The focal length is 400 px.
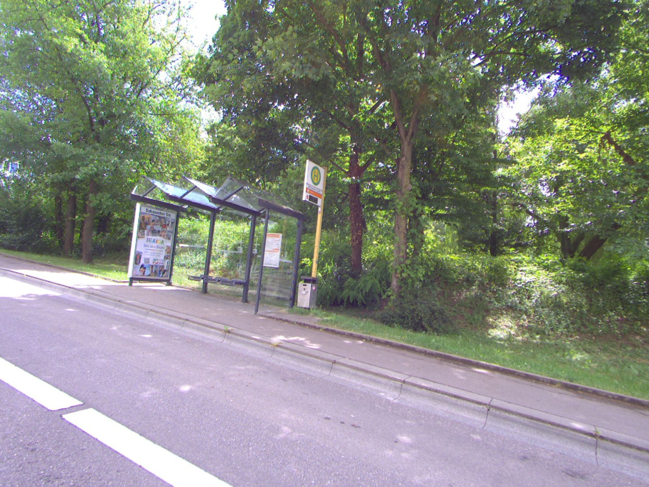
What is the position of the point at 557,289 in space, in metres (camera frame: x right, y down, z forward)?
(6.93, 1.33, 11.96)

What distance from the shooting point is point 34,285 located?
9.56 meters

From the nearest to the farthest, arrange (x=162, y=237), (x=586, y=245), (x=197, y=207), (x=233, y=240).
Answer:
(x=197, y=207), (x=162, y=237), (x=233, y=240), (x=586, y=245)

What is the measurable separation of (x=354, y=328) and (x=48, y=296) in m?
6.46

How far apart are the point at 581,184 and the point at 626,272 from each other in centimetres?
313

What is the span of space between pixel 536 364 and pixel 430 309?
300 centimetres

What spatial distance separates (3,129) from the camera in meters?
12.5

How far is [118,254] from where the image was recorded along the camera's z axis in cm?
2021

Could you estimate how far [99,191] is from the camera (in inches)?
665

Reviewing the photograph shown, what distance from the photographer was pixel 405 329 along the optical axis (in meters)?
9.11

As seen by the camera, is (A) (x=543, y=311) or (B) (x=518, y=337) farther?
(A) (x=543, y=311)

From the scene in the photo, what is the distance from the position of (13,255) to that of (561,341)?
1848cm

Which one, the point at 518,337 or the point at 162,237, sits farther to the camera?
the point at 162,237

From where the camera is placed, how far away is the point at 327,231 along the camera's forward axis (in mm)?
15055

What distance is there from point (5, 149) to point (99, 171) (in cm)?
264

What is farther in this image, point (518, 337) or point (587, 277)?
point (587, 277)

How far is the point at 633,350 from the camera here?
8.94 meters

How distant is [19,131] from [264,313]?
10836 mm

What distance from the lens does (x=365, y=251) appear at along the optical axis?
16.4 m

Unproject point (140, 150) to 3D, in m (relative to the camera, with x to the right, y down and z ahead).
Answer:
(-7.06, -3.44, 15.40)

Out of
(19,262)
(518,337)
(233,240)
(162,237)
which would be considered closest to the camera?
(518,337)

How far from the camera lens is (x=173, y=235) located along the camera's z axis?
475 inches

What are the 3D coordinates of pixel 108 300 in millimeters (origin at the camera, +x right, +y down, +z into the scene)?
(-4444, 1122, 8162)
